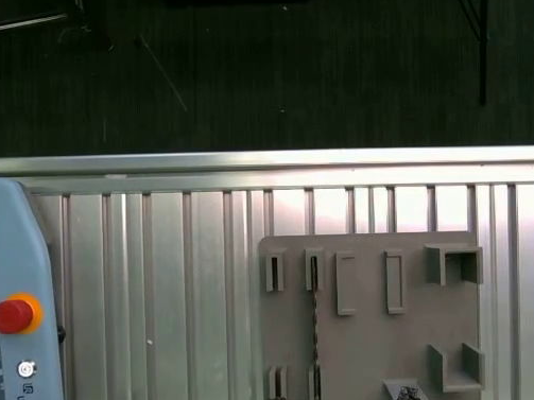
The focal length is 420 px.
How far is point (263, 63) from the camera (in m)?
1.238
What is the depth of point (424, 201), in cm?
41.2
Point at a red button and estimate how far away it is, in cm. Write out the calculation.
Pixel: (13, 314)
Endpoints: (11, 300), (11, 333)
Apparent size = 333 − 300 = 33 px
Physical size ≈ 2.8 cm
Depth = focal length × physical size / apparent size = 420 × 2.8 / 33 = 35.6 cm
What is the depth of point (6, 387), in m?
0.372
